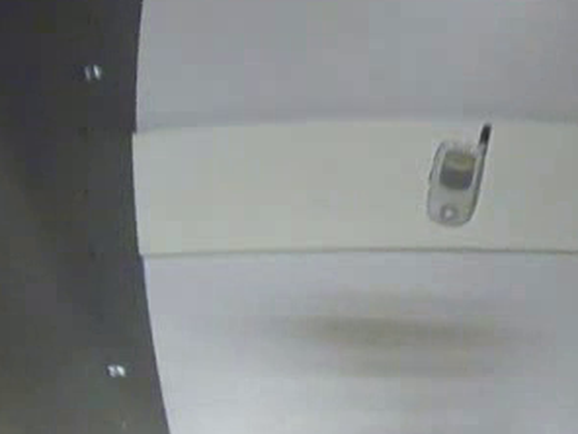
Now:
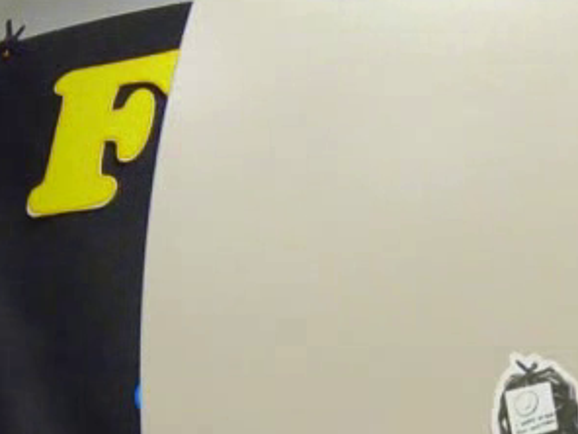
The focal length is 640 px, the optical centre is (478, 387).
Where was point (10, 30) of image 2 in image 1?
out of view
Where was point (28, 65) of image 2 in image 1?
out of view
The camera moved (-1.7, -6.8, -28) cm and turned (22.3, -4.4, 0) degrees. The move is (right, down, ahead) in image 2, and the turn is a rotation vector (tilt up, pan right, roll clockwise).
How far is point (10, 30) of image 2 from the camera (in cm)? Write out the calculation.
Match in image 1: out of view, so can't triangulate
Estimated depth: about 70.8 cm
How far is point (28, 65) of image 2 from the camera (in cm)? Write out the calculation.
Match in image 1: out of view, so can't triangulate
Estimated depth: about 70.6 cm
